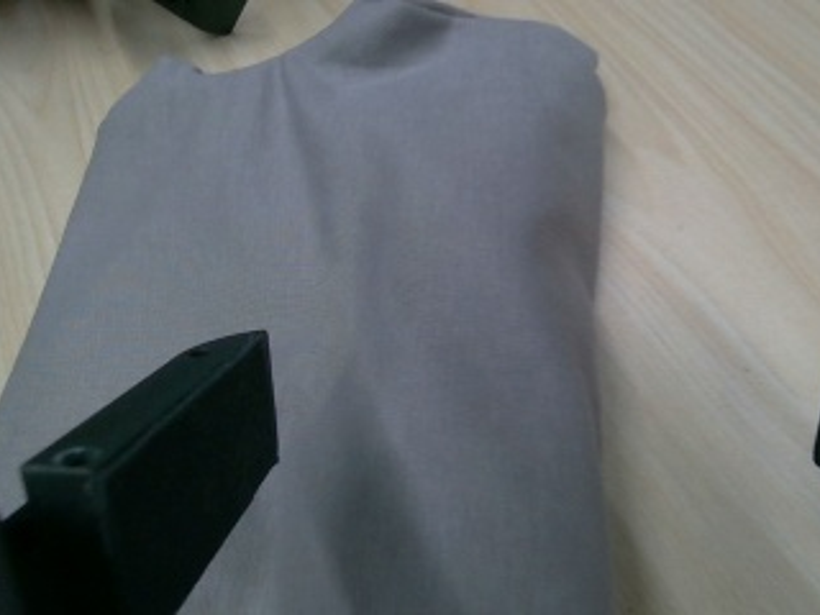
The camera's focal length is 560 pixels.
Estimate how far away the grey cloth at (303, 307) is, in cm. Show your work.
Actual size: about 14.9 cm
Endpoints: (39, 307), (590, 307)
Apparent size = 590 - 39 = 551 px
Depth = focal length * actual size / apparent size = 560 * 14.9 / 551 = 15.1 cm
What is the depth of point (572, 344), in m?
0.13
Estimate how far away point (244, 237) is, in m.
0.15
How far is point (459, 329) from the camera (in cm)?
12.1
